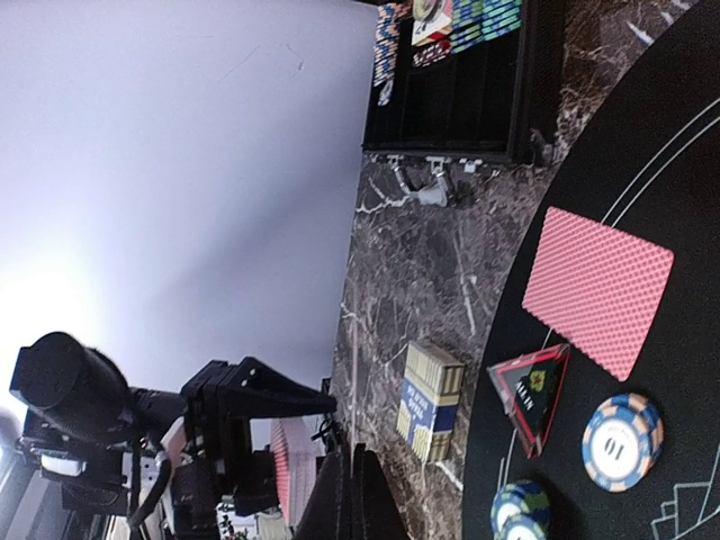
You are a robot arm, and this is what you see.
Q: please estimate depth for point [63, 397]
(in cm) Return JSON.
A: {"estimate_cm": 17.4}
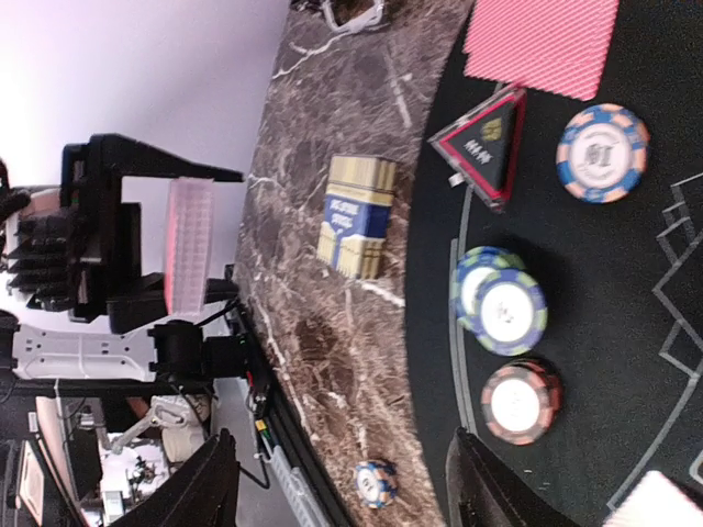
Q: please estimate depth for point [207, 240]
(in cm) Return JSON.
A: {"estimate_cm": 15.9}
